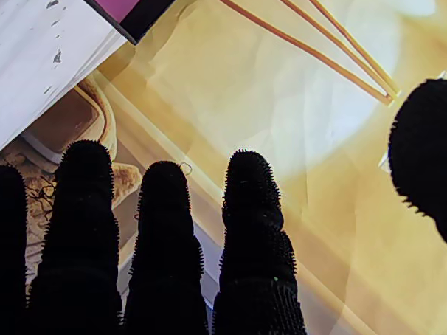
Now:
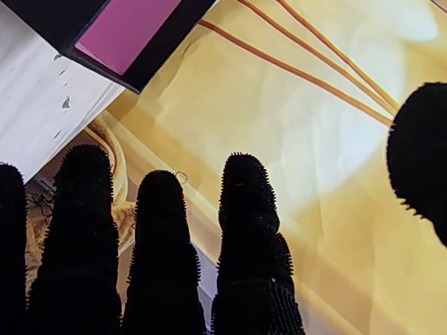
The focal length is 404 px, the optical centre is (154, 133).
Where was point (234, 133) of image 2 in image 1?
[227, 100]
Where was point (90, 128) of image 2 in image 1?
[80, 87]
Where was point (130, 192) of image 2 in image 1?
[120, 156]
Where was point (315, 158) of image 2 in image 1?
[305, 128]
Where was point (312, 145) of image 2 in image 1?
[303, 115]
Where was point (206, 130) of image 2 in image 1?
[199, 95]
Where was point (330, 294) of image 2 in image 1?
[310, 260]
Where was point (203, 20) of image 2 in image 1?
out of view
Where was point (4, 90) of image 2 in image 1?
out of view
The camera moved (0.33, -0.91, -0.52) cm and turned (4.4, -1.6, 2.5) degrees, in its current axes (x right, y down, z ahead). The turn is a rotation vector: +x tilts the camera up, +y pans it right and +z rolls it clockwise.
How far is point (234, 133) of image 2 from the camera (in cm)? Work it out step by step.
In image 1: (227, 100)
Lens distortion: small
Without the rotation = (227, 100) rotated by (-4.4, 1.6, -2.5) degrees = (238, 128)
Disparity in y = 128 - 133 = -5 px, too small to triangulate
Depth by eye ≈ 61.5 cm
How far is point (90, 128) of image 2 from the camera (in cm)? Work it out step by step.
In image 1: (80, 87)
Lens distortion: small
Without the rotation = (80, 87) rotated by (-4.4, 1.6, -2.5) degrees = (91, 121)
Disparity in y = 121 - 128 = -7 px, too small to triangulate
Depth by eye ≈ 58.8 cm
